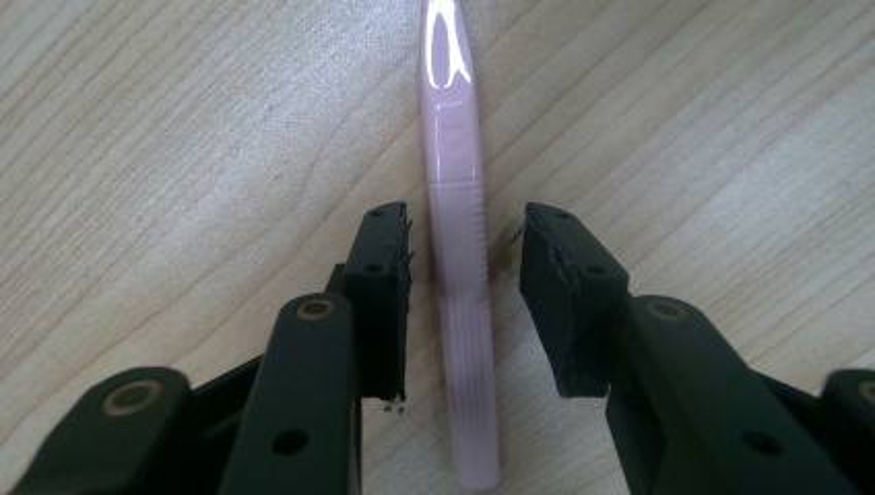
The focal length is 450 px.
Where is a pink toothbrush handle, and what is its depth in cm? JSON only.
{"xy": [455, 238], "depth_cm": 10.7}
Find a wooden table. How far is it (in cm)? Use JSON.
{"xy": [186, 133], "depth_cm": 10.4}
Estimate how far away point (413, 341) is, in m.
0.120
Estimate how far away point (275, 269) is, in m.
0.113
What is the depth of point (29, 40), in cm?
9.7
